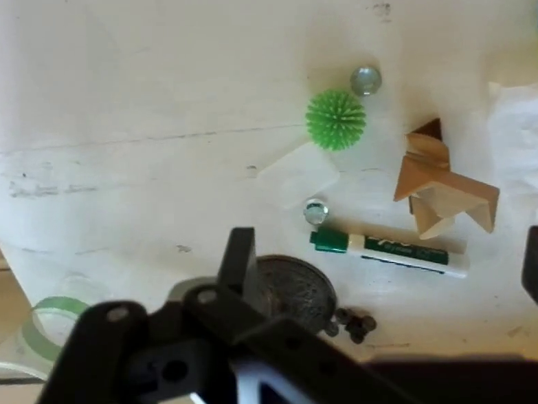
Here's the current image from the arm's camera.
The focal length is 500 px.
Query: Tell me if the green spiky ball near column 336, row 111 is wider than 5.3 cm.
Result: no
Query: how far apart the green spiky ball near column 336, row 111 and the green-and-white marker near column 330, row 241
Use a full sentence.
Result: Measured point to point, the green spiky ball near column 336, row 111 and the green-and-white marker near column 330, row 241 are 11.0 cm apart.
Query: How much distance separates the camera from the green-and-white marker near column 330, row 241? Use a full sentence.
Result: The green-and-white marker near column 330, row 241 appears at a camera distance of 37.4 cm.
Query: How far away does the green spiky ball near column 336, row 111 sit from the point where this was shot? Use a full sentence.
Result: From where the picture was taken, the green spiky ball near column 336, row 111 is about 30.7 cm away.
